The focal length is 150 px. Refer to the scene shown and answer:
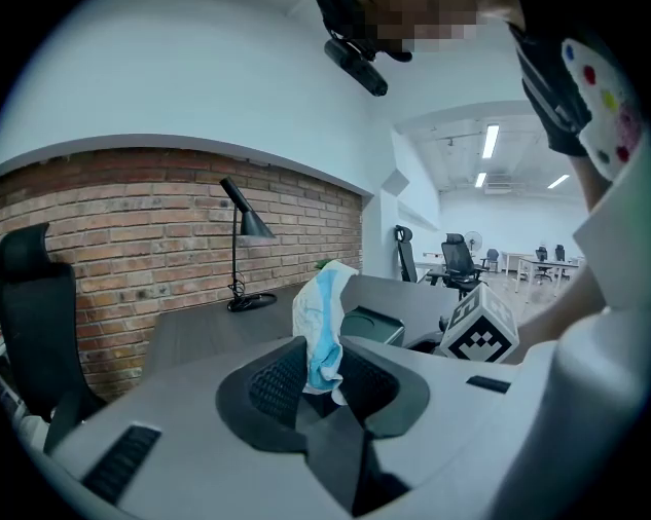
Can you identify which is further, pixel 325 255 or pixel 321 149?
pixel 325 255

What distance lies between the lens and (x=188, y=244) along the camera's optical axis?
1.761 feet

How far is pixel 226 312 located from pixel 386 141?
170.4 centimetres

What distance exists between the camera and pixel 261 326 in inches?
18.33

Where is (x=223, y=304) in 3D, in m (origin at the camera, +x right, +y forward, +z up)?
(-0.458, 0.614, -0.202)

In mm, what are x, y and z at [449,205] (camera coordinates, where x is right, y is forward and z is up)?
(4250, 4299, 1883)

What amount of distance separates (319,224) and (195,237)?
741 mm

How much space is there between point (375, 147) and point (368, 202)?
1.775 ft

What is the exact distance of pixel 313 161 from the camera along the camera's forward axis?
2.648 feet

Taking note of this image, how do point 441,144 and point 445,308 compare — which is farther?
point 441,144

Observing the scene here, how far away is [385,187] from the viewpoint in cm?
131.3

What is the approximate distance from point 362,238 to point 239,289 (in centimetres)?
114.9

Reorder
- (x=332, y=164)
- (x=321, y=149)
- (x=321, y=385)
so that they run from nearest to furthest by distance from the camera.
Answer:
(x=321, y=385) < (x=321, y=149) < (x=332, y=164)

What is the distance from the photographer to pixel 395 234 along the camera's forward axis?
1501mm

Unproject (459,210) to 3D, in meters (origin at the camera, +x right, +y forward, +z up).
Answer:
(4.477, 4.113, 1.673)

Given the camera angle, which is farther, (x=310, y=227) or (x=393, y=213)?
(x=393, y=213)

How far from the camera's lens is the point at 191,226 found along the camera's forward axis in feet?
1.770

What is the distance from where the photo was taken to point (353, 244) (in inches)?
53.99

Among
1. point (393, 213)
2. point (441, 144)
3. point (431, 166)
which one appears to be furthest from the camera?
point (431, 166)

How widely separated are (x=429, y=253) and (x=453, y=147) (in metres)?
2.895

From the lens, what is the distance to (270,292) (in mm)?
794

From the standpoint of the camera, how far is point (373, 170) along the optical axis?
1277 mm

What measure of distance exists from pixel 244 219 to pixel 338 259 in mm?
813
